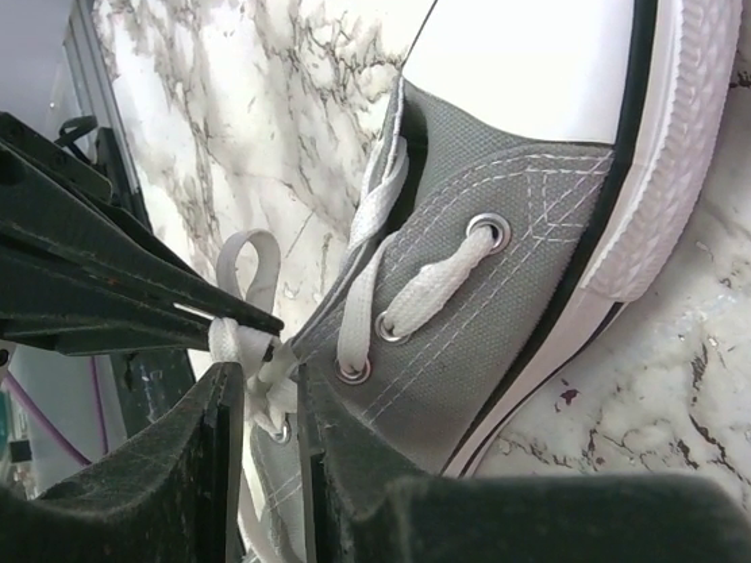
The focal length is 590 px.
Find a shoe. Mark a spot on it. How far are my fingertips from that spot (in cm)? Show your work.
Where the fingertips would meet: pixel (268, 373), depth: about 14.9 cm
Shoe: pixel (542, 154), depth: about 12.1 cm
Forward = object depth - fingertip depth = 12.1 - 14.9 = -2.8 cm
Right of the fingertips: about 5.8 cm
Down from the fingertips: about -4.9 cm
Distance = sqrt(forward^2 + right^2 + down^2) = sqrt((-2.8)^2 + 5.8^2 + (-4.9)^2) = 8.1 cm
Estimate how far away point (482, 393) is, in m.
0.143
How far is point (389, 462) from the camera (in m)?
0.082
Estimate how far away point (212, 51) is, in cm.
34.0
